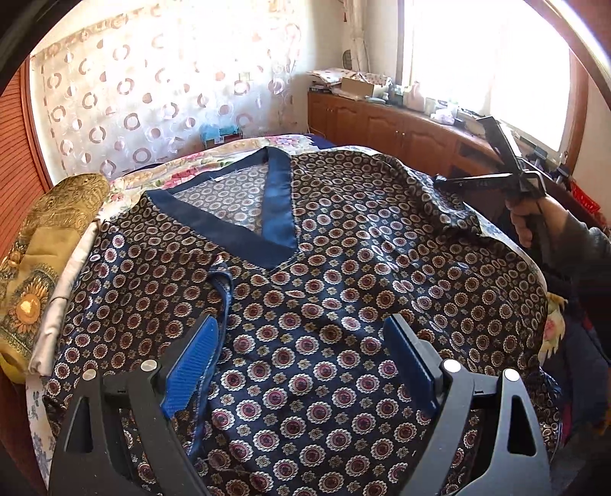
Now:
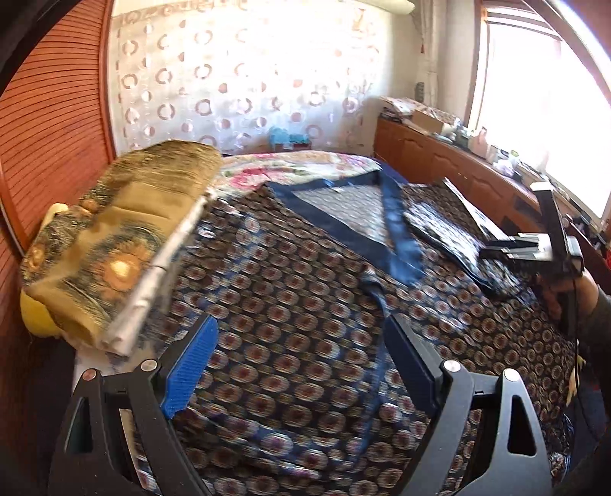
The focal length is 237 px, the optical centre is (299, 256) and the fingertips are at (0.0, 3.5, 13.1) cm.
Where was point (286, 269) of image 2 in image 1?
[146, 277]
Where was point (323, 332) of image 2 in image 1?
[164, 335]
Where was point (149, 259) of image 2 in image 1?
[46, 293]
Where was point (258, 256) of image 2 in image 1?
[125, 269]
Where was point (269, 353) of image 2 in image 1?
[124, 358]
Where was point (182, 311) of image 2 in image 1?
[69, 331]
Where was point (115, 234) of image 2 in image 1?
[24, 280]
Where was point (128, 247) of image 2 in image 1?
[30, 288]
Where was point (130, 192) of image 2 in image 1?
[35, 238]
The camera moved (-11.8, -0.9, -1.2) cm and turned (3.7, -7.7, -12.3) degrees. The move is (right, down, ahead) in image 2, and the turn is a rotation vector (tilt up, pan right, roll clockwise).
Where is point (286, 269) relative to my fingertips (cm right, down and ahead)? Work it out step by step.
In image 1: (146, 277)
Lens distortion: too large to triangulate
Estimated depth ~ 23.6 cm
Right of the camera = (x - centre x) * depth / focal length = (286 - 299) * 23.6 / 237 = -1.3 cm
Down from the camera = (y - centre y) * depth / focal length = (269 - 256) * 23.6 / 237 = 1.3 cm
From the fingertips = (right, down, depth) - fingertips = (-1.3, 1.3, 23.6) - (0.0, 3.5, 13.1) = (-1.3, -2.2, 10.5) cm
Would the fingertips close on that exact spot? no
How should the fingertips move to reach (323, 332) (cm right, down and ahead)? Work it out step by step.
In image 1: (164, 335)
Lens distortion: too large to triangulate
Estimated depth ~ 18.4 cm
Right of the camera ~ 2.0 cm
Down from the camera ~ 6.2 cm
From the fingertips = (right, down, depth) - fingertips = (2.0, 6.2, 18.4) - (0.0, 3.5, 13.1) = (2.0, 2.7, 5.3) cm
Would the fingertips close on that exact spot? no
